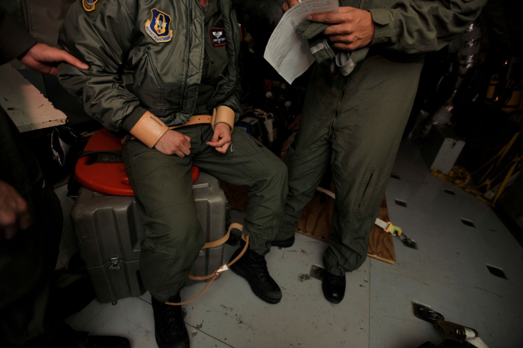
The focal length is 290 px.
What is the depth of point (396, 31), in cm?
80.6
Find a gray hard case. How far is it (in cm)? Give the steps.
Location: (126, 232)
Edges: (80, 250), (225, 218)
Size in the image = √((225 - 80)² + (250 - 218)²) = 148 px
Physical size ≈ 51.0 cm
Depth = focal length × physical size / size in the image = 290 × 51.0 / 148 = 99.9 cm
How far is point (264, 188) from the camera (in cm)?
107.0
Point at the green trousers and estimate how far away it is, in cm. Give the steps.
Location: (350, 148)
Edges: (327, 269), (375, 56)
Size in the image = √((375 - 327)² + (269 - 56)²) = 218 px
Physical size ≈ 79.0 cm
Depth = focal length × physical size / size in the image = 290 × 79.0 / 218 = 105.1 cm
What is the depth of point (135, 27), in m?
0.868
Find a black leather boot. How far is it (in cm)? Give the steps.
Location: (256, 275)
Edges: (237, 250), (277, 302)
Size in the image = √((277 - 237)² + (302 - 250)²) = 66 px
Physical size ≈ 27.0 cm
Depth = focal length × physical size / size in the image = 290 × 27.0 / 66 = 118.6 cm
